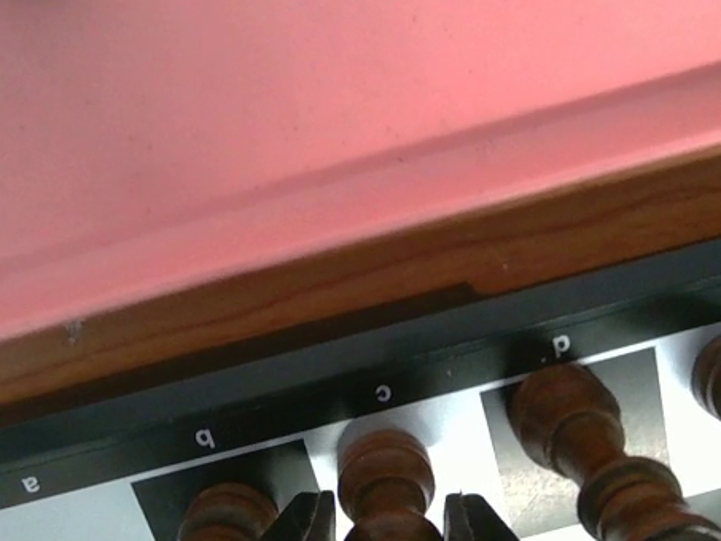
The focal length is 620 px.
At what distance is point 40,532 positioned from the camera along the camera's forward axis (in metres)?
0.110

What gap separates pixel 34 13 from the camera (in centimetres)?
10.6

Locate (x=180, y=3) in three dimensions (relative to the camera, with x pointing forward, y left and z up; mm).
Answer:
(106, 29, 44)

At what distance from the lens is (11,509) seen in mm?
109

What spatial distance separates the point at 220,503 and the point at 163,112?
67mm

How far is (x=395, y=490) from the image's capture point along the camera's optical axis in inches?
3.85

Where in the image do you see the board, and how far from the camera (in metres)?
[59, 535], 0.110 metres

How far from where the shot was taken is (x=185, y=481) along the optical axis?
10.8 centimetres

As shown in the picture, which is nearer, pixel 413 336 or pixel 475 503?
pixel 475 503

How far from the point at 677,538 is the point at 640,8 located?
0.284ft

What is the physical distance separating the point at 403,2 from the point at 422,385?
0.212 feet

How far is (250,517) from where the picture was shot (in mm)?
102

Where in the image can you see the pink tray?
(282,145)

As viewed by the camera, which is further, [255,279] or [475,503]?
[255,279]

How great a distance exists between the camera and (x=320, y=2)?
0.106 m

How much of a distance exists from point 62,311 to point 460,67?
0.257 feet

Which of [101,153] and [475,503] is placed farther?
[101,153]

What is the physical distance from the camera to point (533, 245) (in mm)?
118

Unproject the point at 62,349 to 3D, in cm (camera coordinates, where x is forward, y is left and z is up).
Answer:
(12.0, 5.7, -1.5)
